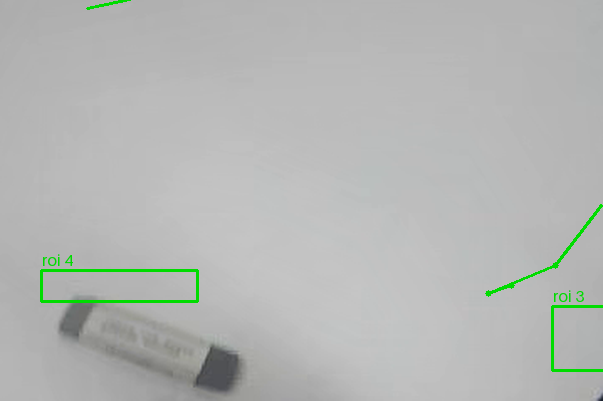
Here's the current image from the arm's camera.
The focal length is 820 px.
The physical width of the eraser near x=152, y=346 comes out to 1.7 centimetres.
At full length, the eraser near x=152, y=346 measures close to 6.6 centimetres.
